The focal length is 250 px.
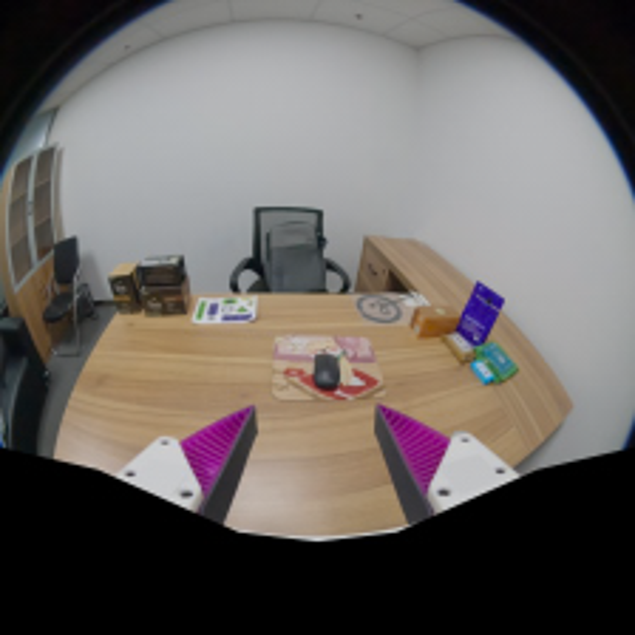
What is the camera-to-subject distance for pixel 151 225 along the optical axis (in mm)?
1529

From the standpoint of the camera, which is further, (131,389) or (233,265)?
(233,265)

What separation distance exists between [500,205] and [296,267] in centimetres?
117.8

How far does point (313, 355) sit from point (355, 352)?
112 mm

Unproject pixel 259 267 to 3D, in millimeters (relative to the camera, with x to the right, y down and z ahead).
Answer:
(-352, -292, 1453)

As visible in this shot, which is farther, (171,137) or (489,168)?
(171,137)

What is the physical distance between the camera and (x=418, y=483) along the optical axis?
0.240 feet

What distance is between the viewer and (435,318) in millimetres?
683

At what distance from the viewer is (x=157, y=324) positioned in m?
0.627

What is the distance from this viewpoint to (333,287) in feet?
6.988

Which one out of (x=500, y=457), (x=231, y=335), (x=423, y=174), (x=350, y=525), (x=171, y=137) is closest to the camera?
(x=350, y=525)

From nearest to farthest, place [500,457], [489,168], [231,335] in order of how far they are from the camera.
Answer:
[500,457]
[231,335]
[489,168]

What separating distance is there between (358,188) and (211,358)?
164.9cm

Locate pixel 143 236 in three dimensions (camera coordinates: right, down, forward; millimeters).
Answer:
(-1409, -642, 1553)

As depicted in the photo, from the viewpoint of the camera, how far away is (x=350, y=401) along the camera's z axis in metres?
0.512

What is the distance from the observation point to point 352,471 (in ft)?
1.236

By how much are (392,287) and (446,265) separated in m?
0.397

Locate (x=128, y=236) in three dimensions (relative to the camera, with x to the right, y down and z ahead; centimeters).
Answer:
(-155.9, -65.7, 151.4)

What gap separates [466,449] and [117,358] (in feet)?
2.384

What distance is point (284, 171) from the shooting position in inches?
60.49

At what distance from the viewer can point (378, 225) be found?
6.146 feet

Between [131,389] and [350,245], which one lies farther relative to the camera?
[350,245]

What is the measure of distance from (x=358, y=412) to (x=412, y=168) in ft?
6.291
